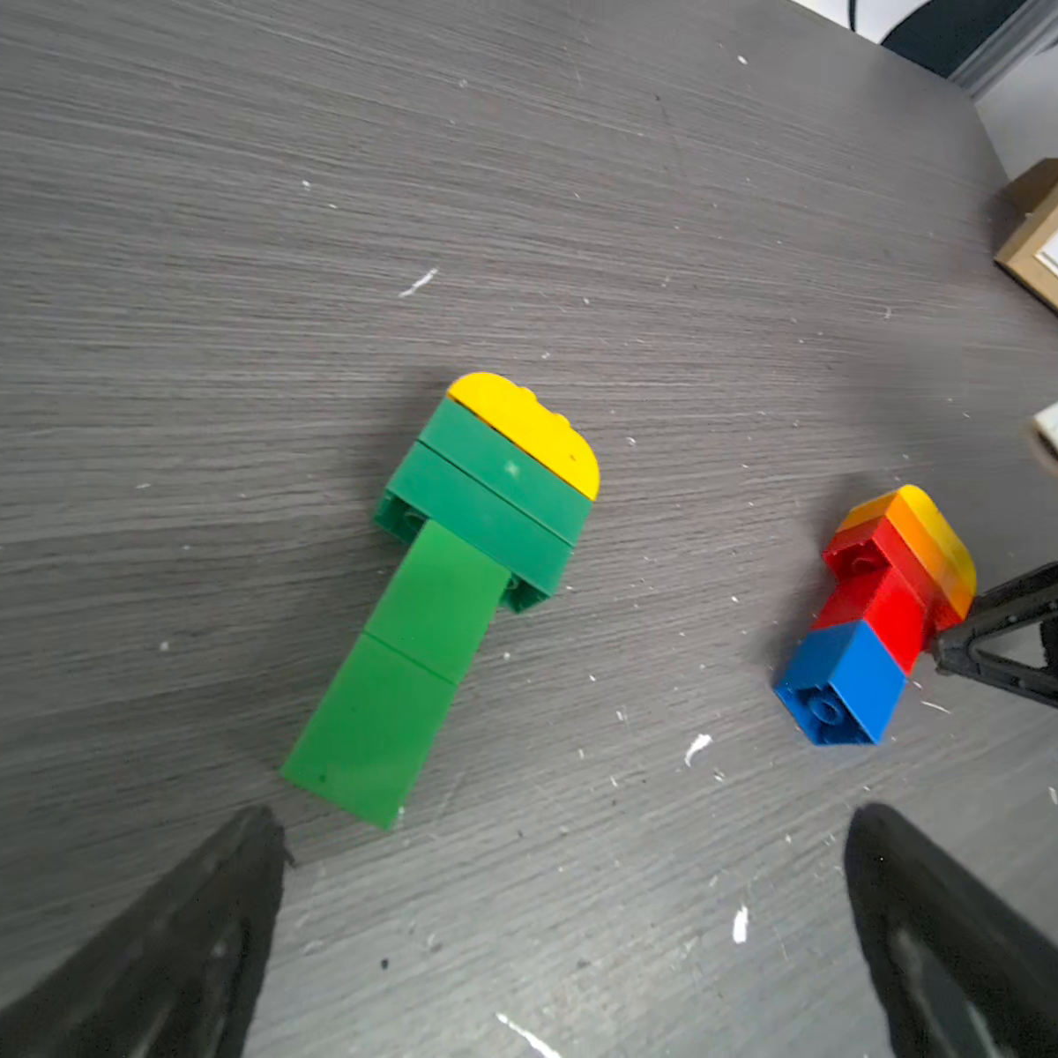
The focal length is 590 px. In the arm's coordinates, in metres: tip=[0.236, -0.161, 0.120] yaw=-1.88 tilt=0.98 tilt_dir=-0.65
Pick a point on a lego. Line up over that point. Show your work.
Lego: at (841, 685)
Going straight down, the gripper lands at: (401, 823)
Offset right in the image ≈ 0.171 m
Offset up in the image ≈ 0.045 m
Image right, in the arm's axes = (cos(yaw), sin(yaw)) = (cos(-1.88), sin(-1.88)) = (-0.304, -0.953)
Image up, in the arm's axes = (-sin(yaw), cos(yaw)) = (0.953, -0.304)
Move = offset right × image right + offset up × image up = 0.171 × (-0.304, -0.953) + 0.045 × (0.953, -0.304) = (-0.009, -0.177) m
Target = tip + move = (0.236, -0.161) + (-0.009, -0.177) = (0.227, -0.338) m
Distance to move = √((-0.009)² + (-0.177)²) = 0.177 m
Lined up already (within 0.02 m)? 0.177 ≥ 0.02, so no
